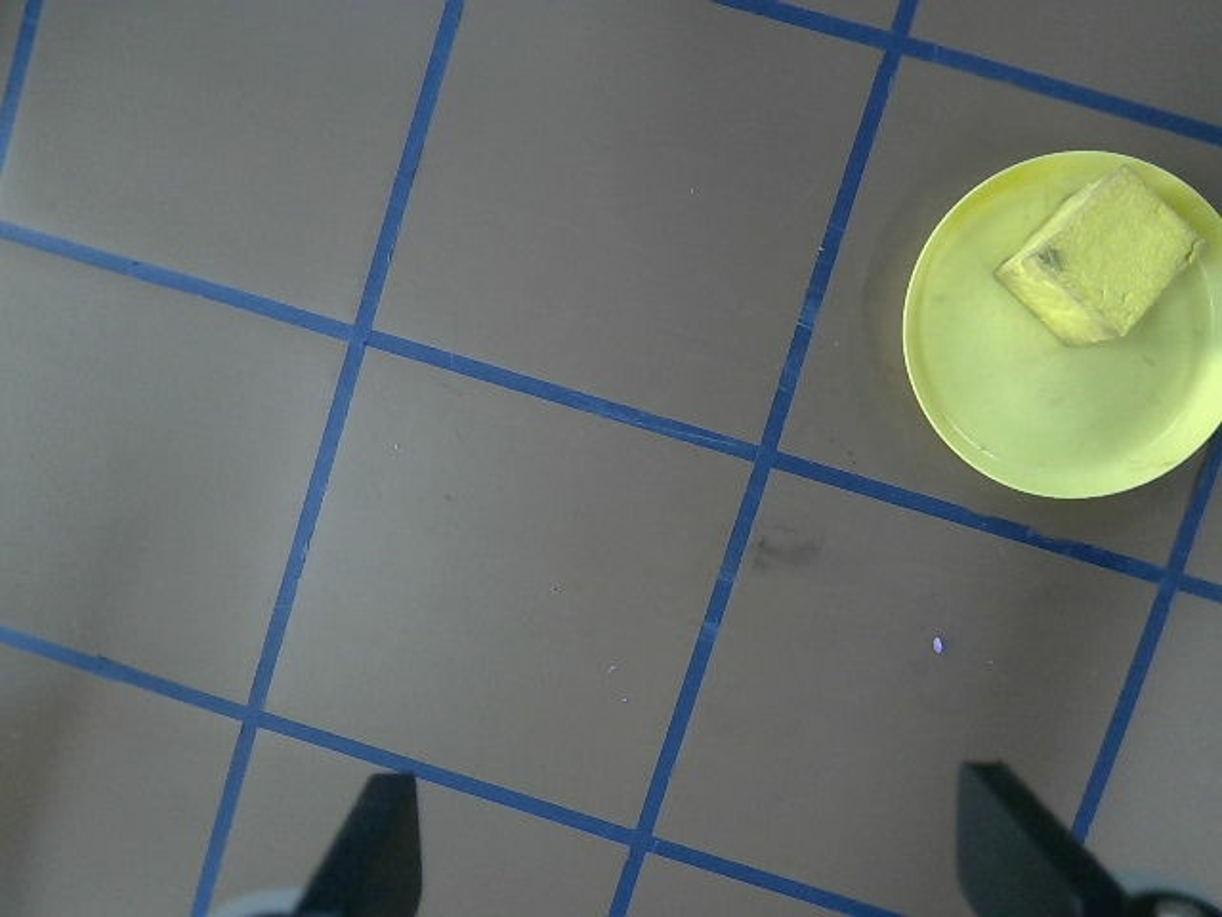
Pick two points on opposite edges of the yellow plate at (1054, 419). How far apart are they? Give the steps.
Actual size ~ 18.4 cm
Edges: (1062, 153), (1062, 495)
Size in pixels = 495 - 153 = 342 px
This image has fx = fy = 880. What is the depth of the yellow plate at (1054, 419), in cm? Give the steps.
Distance = focal length * actual size / size in pixels = 880 * 18.4 / 342 = 47.3 cm
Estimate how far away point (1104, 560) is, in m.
0.504
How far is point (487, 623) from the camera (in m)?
0.525
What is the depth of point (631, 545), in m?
0.518
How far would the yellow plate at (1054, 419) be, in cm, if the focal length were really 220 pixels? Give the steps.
Distance = focal length * actual size / size in pixels = 220 * 18.4 / 342 = 11.8 cm
